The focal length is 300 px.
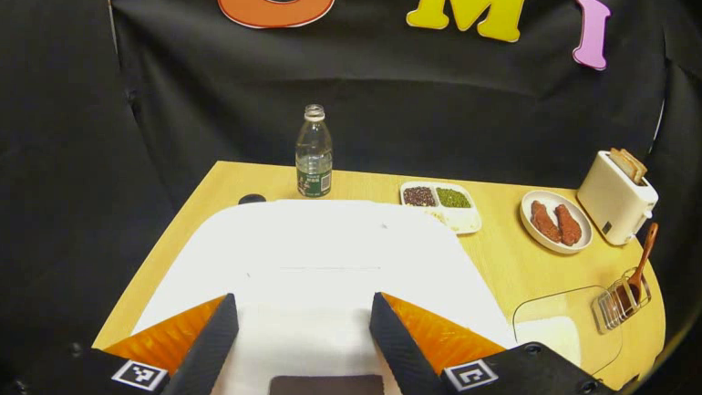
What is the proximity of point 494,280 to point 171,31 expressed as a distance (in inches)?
33.17

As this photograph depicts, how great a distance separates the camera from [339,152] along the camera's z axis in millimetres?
738

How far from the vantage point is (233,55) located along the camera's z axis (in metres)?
0.54

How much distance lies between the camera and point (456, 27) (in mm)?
529

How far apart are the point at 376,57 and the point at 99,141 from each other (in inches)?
27.13

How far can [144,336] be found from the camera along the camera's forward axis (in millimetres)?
87

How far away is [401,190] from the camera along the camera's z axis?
0.57m

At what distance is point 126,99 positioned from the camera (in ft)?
1.70

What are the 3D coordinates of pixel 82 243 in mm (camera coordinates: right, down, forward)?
(-655, 145, 485)

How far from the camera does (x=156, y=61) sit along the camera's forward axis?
506 millimetres

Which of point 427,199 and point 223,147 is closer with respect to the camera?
point 427,199

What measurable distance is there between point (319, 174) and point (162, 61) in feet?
1.67

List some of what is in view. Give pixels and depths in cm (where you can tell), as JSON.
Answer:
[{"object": "wooden spoon", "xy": [647, 248]}, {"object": "bottle", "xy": [314, 152], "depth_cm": 42.3}, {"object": "chopstick holder", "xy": [620, 301]}, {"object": "toaster", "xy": [615, 196]}, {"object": "rice cooker", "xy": [316, 278]}]

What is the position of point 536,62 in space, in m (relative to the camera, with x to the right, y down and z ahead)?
(0.500, -0.379, 0.566)

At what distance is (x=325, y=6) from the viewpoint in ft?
1.61

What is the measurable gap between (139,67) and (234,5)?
0.29 metres

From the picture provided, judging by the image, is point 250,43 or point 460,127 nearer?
point 250,43

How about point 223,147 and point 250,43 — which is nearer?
point 250,43
